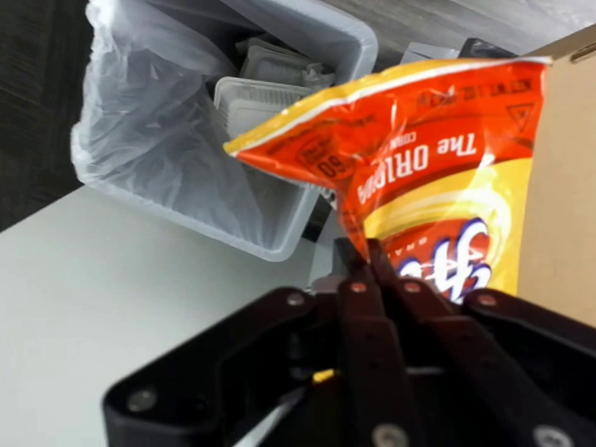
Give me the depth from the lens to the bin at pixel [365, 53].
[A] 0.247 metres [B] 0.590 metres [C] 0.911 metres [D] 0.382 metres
B
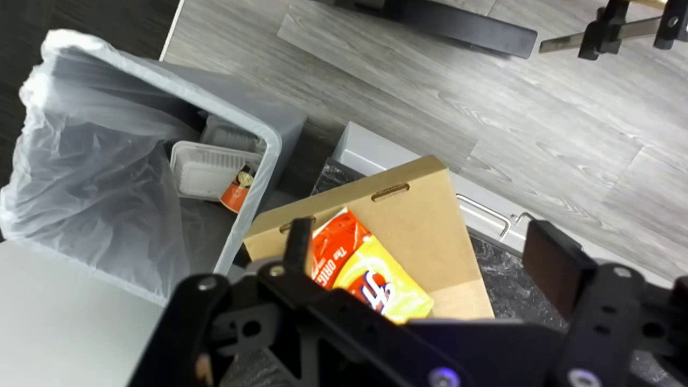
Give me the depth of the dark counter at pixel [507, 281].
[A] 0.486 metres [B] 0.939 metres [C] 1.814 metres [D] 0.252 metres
A
